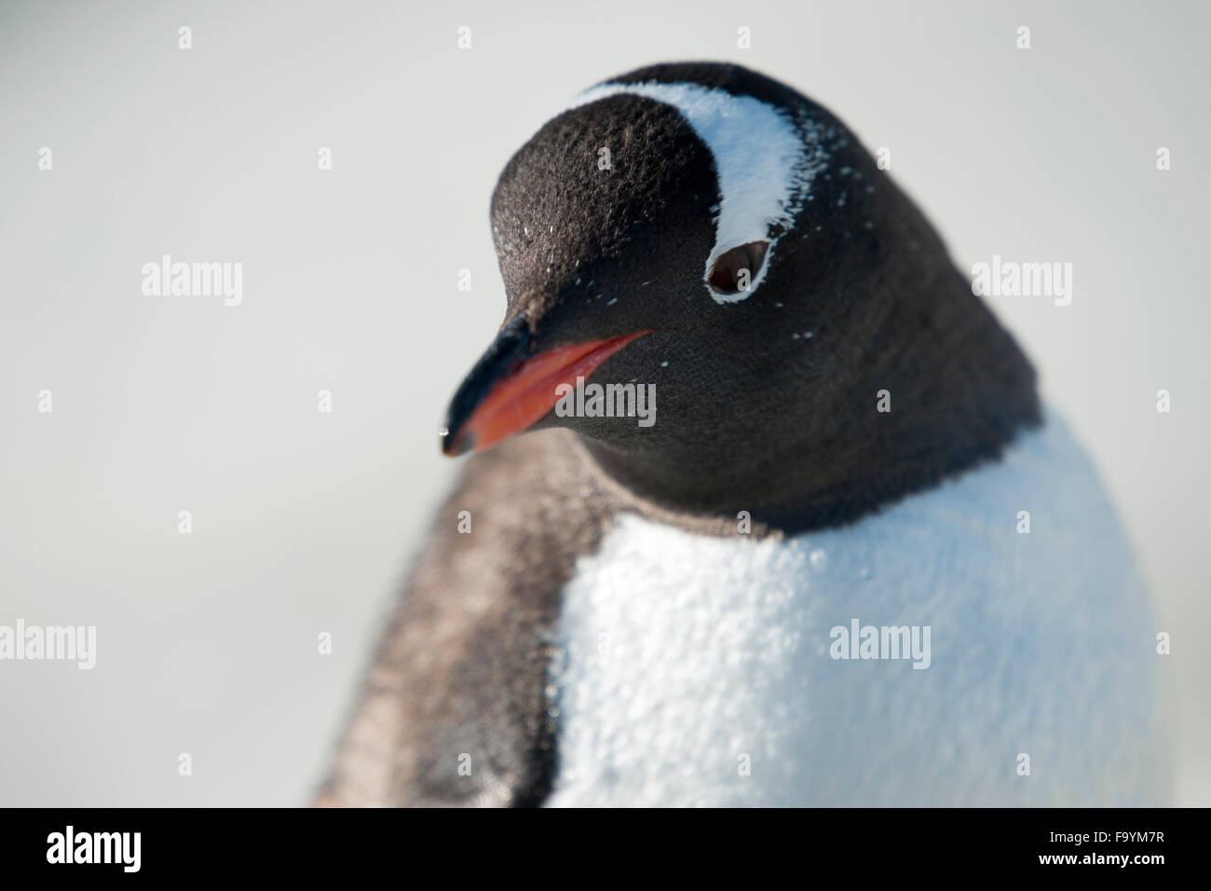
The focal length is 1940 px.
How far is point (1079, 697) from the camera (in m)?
0.575
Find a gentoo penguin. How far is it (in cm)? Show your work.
Pixel: (750, 500)
Endpoints: (496, 190), (1004, 802)
Size in the image = √((1004 - 496)² + (802 - 190)²) = 795 px
Real size ≈ 23.0 cm
Distance = focal length · real size / size in the image = 1940 · 23.0 / 795 = 56.1 cm
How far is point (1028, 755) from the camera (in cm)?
56.7
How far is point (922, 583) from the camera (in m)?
0.557
